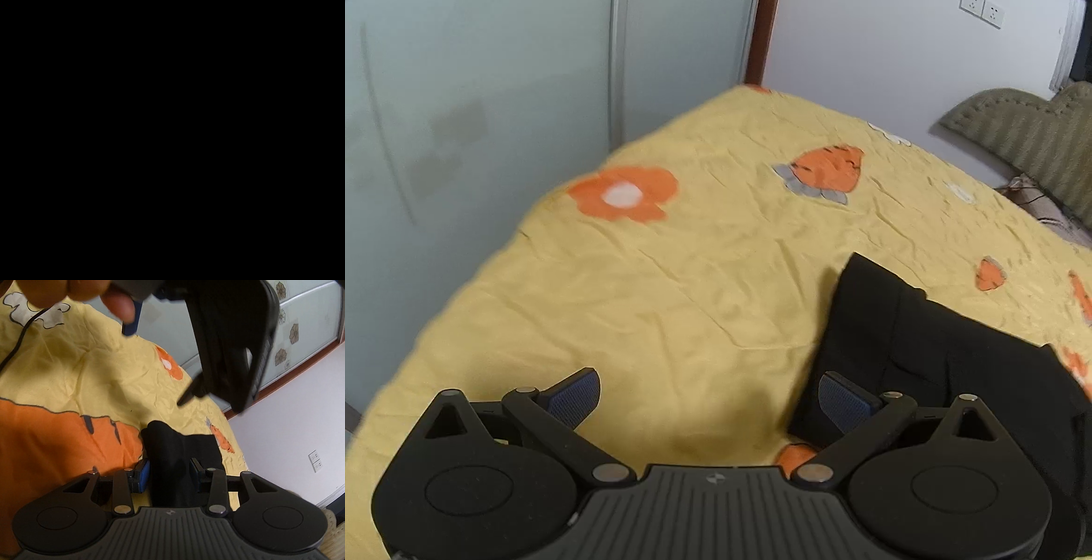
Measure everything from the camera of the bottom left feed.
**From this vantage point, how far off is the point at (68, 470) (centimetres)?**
The point at (68, 470) sits about 8.9 centimetres away.

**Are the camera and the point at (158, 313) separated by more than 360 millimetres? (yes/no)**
yes

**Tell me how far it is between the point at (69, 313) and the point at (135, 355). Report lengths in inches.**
Approximately 5.3 inches.

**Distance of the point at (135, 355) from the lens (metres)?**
The camera is 0.247 metres from the point at (135, 355).

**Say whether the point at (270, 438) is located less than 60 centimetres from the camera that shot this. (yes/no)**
no

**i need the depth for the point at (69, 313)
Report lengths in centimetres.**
Roughly 15.6 centimetres from the viewpoint.

